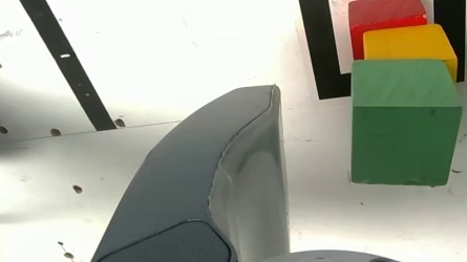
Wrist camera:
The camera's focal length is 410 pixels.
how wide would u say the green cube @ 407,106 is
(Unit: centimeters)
Best guess: 3.9 centimeters.
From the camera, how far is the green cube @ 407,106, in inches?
Roughly 6.0 inches from the viewpoint.
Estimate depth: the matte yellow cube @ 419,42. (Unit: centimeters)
Approximately 19.8 centimeters.
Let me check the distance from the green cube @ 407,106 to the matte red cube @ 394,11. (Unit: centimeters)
Looks like 9.1 centimeters.
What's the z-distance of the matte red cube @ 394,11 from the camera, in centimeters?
Maybe 22.4 centimeters.
